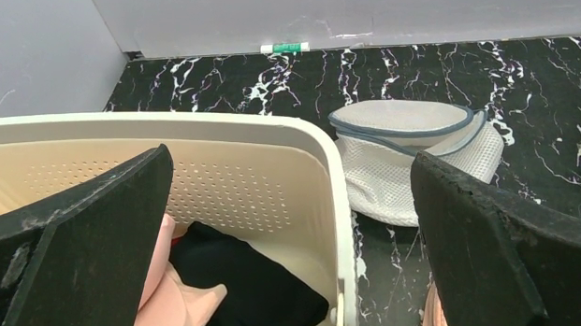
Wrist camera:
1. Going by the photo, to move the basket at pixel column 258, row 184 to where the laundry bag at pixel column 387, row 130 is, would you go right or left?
right
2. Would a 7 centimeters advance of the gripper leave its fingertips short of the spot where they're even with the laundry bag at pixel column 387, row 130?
yes
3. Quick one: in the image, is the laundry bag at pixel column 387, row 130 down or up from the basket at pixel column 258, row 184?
up
